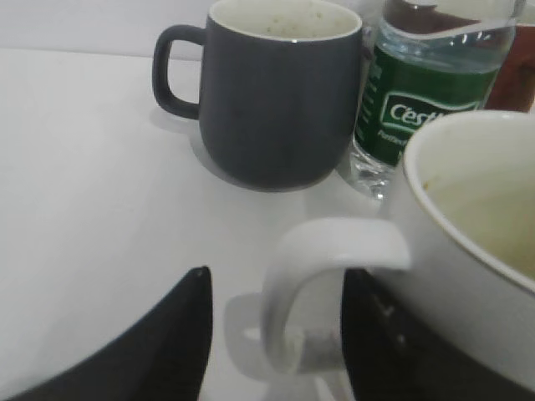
tool tip to the white cup at (467,251), in tool frame
1. 3.7 cm to the left, 3.1 cm up and 2.9 cm back
2. 3.7 cm to the right, 3.1 cm up and 2.9 cm back
3. 3.7 cm to the left, 3.1 cm down and 2.9 cm back
4. 3.7 cm to the right, 3.1 cm down and 2.9 cm back
2
